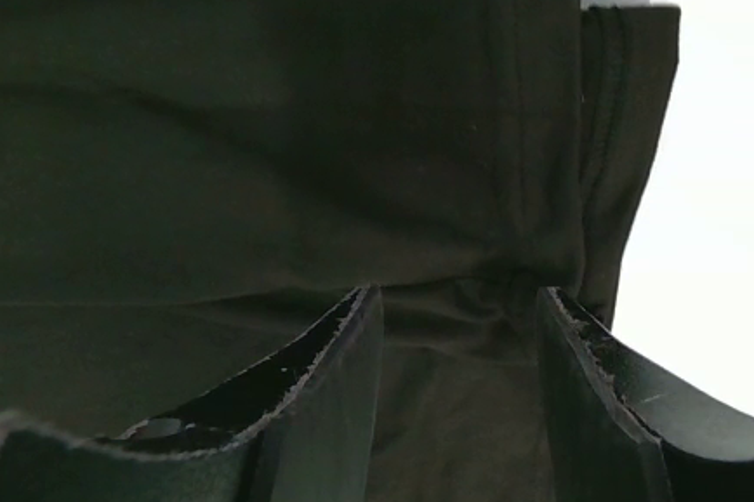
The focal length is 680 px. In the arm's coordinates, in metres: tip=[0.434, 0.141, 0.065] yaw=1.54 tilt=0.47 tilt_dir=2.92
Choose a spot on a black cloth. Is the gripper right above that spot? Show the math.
Black cloth: at (244, 61)
Spot straight below the gripper: (446, 228)
Error right in the image ≈ -0.047 m
Error up in the image ≈ 0.046 m
Image right, in the arm's axes = (cos(yaw), sin(yaw)) = (cos(1.54), sin(1.54)) = (0.031, 1.000)
Image up, in the arm's axes = (-sin(yaw), cos(yaw)) = (-1.000, 0.031)
Move = error right × image right + error up × image up = -0.047 × (0.031, 1.000) + 0.046 × (-1.000, 0.031) = (-0.047, -0.046) m
Target = tip + move = (0.434, 0.141) + (-0.047, -0.046) = (0.387, 0.095) m
Length of the move = √((-0.047)² + (-0.046)²) = 0.066 m
Lined up (within 0.02 m)? 0.066 ≥ 0.02, so no
